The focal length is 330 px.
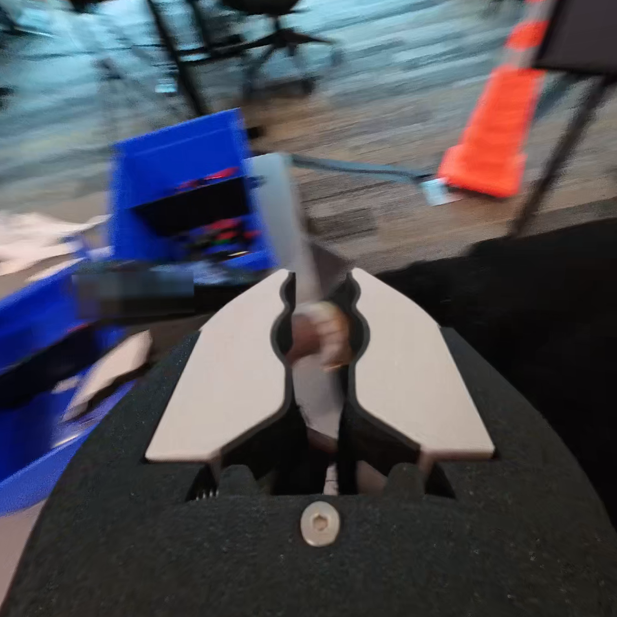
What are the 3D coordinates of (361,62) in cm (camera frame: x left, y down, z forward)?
(-35.6, -160.9, 206.5)

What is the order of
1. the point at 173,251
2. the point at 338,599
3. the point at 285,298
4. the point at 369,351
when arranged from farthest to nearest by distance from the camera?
the point at 173,251 > the point at 285,298 > the point at 369,351 > the point at 338,599

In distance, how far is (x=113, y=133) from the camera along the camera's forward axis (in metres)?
2.08

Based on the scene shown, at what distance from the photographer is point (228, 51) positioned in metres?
2.32

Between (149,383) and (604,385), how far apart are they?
0.25 metres

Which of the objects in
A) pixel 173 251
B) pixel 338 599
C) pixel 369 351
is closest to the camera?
pixel 338 599

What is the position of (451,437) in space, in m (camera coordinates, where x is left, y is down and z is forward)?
(-0.029, 0.026, 0.065)

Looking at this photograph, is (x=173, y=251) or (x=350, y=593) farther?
(x=173, y=251)

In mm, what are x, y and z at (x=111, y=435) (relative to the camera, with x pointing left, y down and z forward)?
(40, 26, 70)

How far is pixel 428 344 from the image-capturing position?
87 millimetres

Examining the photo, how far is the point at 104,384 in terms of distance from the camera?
0.879 feet

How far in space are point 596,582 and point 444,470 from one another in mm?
23

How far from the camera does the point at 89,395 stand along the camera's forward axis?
26.9cm

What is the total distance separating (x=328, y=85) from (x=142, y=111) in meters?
1.23

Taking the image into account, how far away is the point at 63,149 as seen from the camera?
2.06m

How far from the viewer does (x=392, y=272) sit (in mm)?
336

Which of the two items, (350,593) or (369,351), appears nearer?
(350,593)

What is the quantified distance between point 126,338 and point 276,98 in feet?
7.24

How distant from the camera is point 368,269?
131.5 centimetres

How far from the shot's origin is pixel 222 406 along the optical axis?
0.245 feet

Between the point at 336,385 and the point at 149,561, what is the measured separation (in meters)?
0.37

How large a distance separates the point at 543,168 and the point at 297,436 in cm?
168.5

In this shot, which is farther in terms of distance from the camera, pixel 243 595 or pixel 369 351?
pixel 369 351
